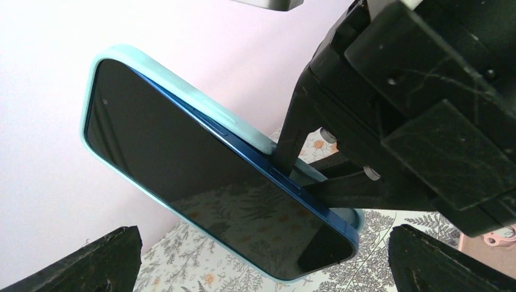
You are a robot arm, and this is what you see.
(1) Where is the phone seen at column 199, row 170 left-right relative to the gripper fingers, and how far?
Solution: left 0.030 m
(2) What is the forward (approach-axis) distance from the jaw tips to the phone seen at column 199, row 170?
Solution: 0.036 m
